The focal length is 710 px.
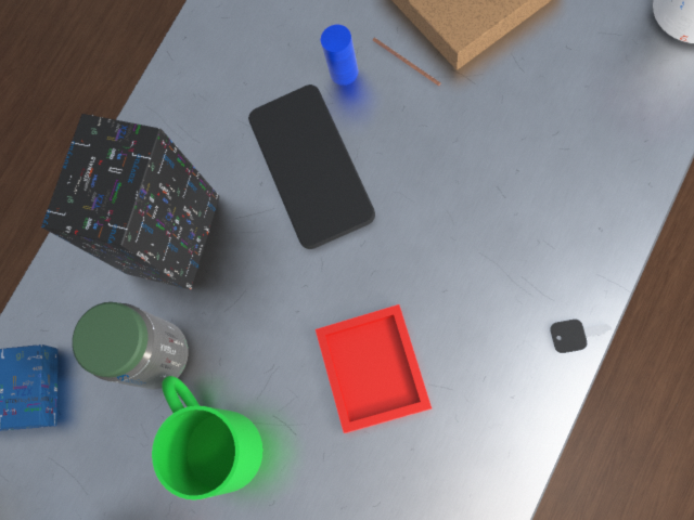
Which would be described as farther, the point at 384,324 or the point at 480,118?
the point at 480,118

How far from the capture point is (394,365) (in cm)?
61.7

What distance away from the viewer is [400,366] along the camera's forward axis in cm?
61.7

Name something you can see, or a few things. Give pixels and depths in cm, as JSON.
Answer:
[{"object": "box", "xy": [132, 202], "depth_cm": 51.8}, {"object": "phone", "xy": [311, 167], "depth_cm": 66.7}]

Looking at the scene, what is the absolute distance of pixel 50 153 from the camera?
1713 millimetres

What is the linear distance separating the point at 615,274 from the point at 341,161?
26.0 centimetres

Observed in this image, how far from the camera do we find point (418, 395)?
0.609 meters

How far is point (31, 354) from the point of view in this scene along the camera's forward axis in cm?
63.0

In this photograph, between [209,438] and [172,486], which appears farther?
[209,438]

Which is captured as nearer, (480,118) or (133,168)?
(133,168)

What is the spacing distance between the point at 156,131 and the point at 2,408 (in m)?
0.297

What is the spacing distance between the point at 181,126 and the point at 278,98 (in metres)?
0.102

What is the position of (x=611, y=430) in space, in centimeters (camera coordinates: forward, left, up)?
(140.8, -51.2, -33.2)

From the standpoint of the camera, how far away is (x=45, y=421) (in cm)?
62.2

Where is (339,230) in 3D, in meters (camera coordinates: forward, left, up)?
(0.648, 0.006, 0.027)

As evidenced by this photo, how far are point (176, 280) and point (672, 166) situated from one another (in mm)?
446

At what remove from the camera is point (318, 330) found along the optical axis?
0.623 metres

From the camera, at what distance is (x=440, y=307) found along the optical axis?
0.628 meters
